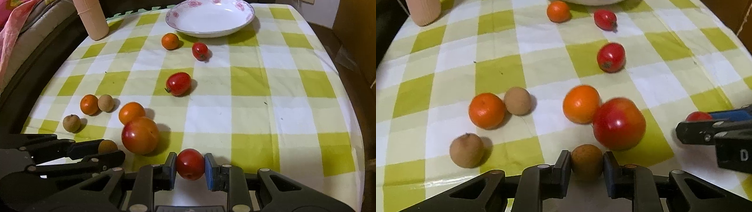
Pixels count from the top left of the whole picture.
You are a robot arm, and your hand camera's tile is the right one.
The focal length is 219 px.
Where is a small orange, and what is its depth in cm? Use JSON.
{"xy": [558, 11], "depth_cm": 27.6}
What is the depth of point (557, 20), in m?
0.28
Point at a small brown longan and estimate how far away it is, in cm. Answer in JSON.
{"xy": [587, 162], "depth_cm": 14.3}
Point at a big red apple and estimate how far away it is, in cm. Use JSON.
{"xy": [619, 124], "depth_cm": 16.5}
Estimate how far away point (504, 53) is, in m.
0.24
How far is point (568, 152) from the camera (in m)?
0.14
